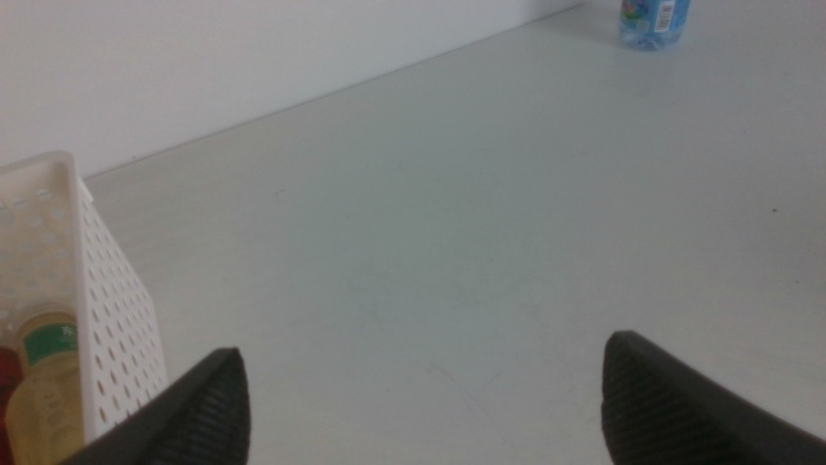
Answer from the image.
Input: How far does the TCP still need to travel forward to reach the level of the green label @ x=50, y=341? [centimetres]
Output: 23.7 cm
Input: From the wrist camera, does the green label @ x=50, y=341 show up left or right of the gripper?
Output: Left
